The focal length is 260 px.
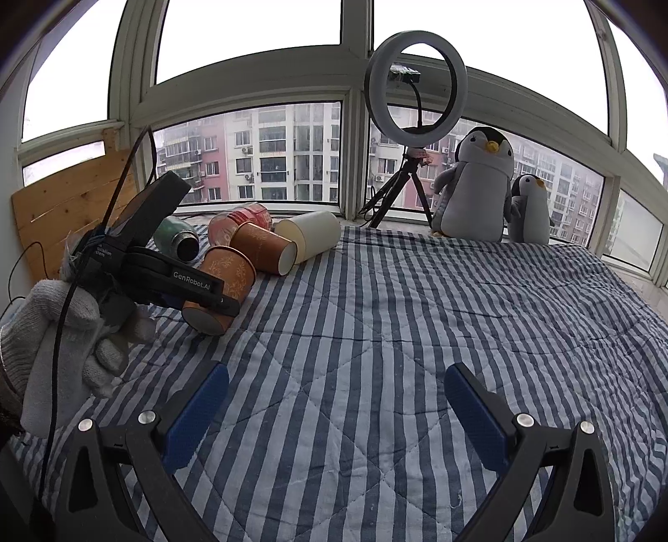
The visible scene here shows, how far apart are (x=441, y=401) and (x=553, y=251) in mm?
530

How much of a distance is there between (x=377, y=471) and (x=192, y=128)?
883 mm

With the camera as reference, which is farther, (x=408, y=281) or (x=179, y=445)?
(x=408, y=281)

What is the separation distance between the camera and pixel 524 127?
430 millimetres

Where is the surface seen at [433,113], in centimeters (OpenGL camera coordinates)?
(22.3, 39.5, -44.6)

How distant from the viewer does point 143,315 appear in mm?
167

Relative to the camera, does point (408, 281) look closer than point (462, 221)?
Yes

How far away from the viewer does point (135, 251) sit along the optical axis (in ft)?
0.462

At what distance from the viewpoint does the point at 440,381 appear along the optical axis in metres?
0.222

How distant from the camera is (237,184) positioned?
67.7 cm

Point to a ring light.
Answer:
(418, 80)

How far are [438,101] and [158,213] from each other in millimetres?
581

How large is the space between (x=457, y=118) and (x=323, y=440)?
2.005ft

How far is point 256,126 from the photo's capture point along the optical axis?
57.5 centimetres

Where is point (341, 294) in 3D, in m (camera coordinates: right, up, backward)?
(0.009, -0.007, -0.339)

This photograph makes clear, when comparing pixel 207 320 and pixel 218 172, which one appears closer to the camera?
pixel 207 320

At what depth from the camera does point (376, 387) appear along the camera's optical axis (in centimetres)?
21.8

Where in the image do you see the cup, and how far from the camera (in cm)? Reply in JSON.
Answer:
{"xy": [233, 272], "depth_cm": 27.0}

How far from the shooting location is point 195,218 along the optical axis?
0.666 m
